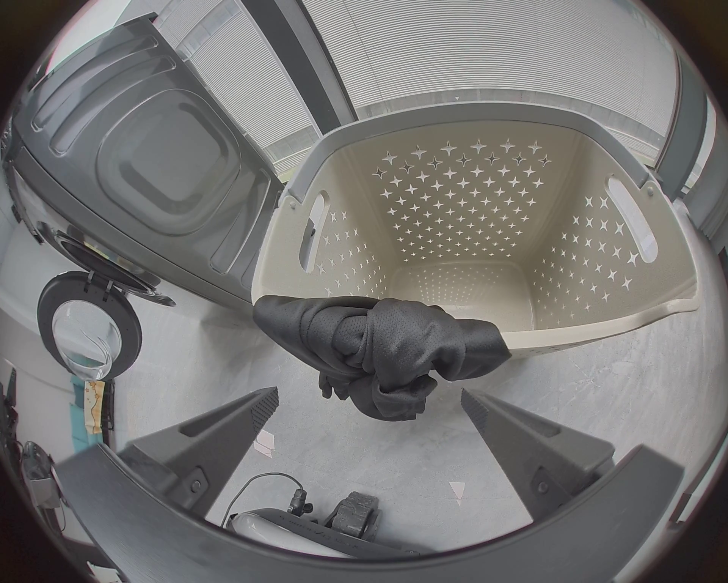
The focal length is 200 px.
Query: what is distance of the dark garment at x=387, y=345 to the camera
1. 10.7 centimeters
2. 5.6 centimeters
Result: 1
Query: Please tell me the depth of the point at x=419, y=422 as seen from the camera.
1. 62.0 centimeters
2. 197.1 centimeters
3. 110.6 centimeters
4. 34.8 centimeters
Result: 4
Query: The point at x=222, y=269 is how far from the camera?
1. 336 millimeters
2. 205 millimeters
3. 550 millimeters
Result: 1
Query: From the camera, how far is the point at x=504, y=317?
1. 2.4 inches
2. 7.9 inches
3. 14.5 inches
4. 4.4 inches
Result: 3
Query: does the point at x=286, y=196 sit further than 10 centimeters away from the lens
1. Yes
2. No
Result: 1
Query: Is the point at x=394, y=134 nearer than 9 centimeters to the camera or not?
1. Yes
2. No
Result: 2
